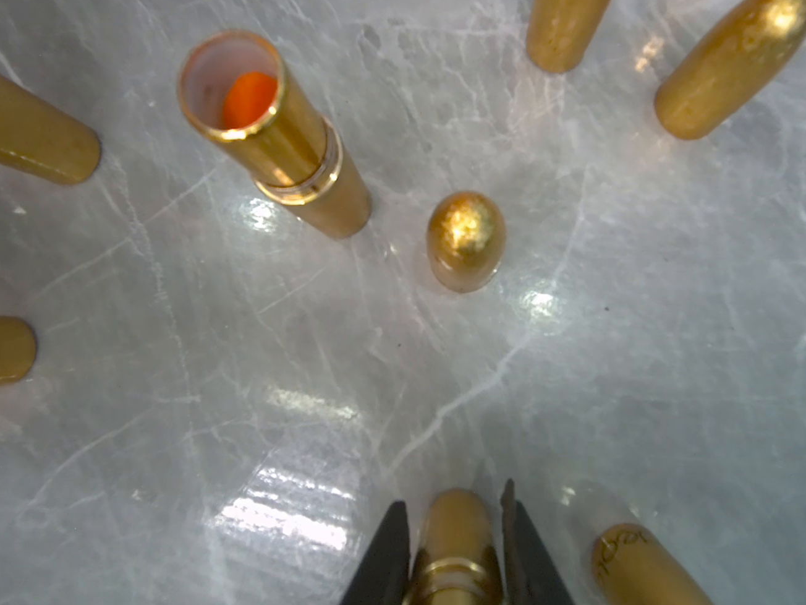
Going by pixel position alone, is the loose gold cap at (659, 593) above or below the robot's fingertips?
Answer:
In the image, the loose gold cap at (659, 593) is below the robot's fingertips.
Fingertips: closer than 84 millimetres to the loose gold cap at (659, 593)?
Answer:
yes
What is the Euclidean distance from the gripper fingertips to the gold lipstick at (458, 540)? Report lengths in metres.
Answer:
0.010 metres away.
